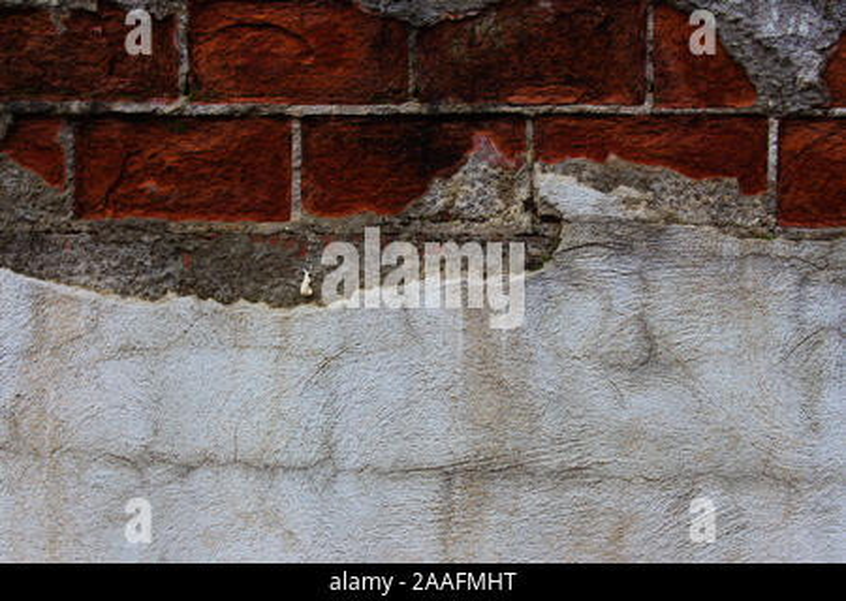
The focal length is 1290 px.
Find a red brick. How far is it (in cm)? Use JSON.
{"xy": [664, 143], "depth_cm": 123.6}
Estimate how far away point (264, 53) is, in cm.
123.1
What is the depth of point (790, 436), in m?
1.241
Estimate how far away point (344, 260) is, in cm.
123.4
